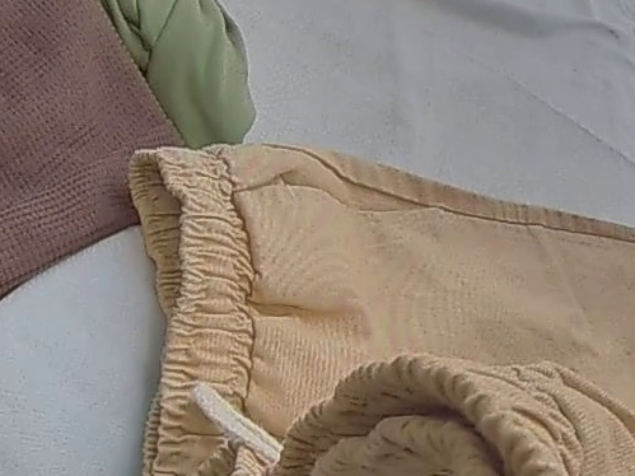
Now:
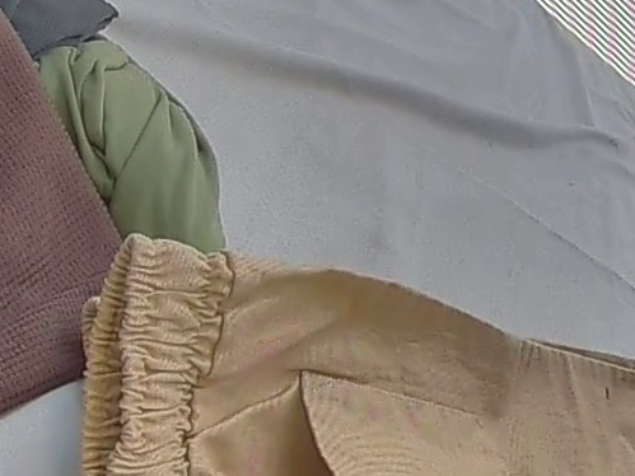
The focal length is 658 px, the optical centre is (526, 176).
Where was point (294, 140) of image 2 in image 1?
[310, 25]
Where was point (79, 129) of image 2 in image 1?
[114, 5]
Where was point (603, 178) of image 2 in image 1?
[604, 68]
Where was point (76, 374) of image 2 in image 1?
[131, 224]
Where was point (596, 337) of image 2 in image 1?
[603, 212]
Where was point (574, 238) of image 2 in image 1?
[579, 121]
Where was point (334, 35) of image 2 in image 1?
out of view
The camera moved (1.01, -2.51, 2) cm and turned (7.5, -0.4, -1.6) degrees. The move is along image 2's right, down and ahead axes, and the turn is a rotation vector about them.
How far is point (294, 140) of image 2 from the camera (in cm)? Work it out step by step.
Same point in image 1: (310, 25)
Lens distortion: too large to triangulate
Depth ≈ 40.4 cm
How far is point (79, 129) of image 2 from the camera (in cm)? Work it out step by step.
Same point in image 1: (114, 5)
Lens distortion: too large to triangulate
Depth ≈ 23.7 cm
